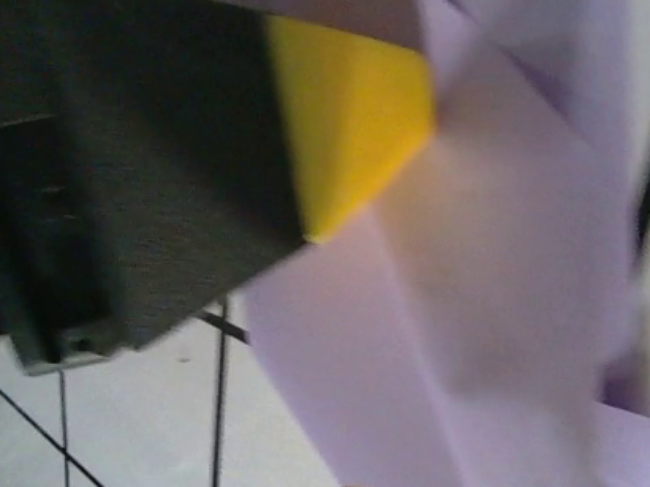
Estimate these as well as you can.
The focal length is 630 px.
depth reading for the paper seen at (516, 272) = 11.7 cm
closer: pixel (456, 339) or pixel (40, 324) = Pixel (40, 324)
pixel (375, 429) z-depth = 14.5 cm
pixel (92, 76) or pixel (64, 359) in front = Pixel (92, 76)
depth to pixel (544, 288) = 11.4 cm
